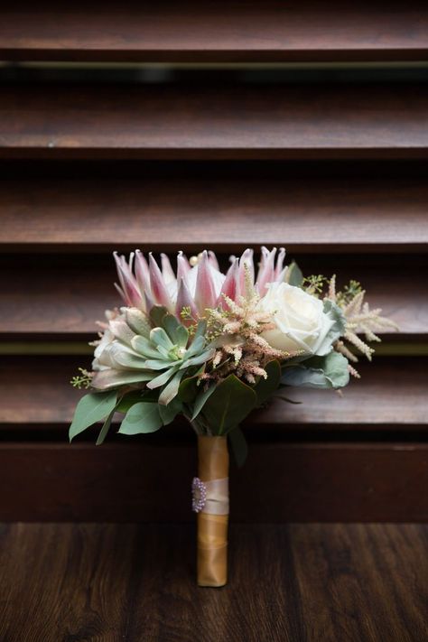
the ribbon wrap camera distance (cm)	99.5
real distance the green succulent at (150, 353) to the point at (79, 55) (cm)	31.6
the green succulent at (150, 353) depth estimate (cm)	92.1
distance from camera to the king protea flower at (193, 280) (cm)	95.1
